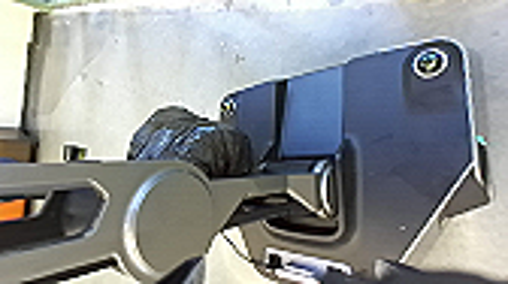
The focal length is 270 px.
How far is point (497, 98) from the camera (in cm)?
60.6
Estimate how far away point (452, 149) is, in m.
0.455
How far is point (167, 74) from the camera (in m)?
1.453
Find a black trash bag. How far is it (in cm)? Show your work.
Pixel: (176, 137)
Endpoints: (139, 130), (248, 154)
Span in pixels = √((248 - 139)² + (154 - 130)²) = 112 px
Physical span ≈ 23.9 cm
Depth = focal length × physical span / span in pixels = 270 × 23.9 / 112 = 57.6 cm
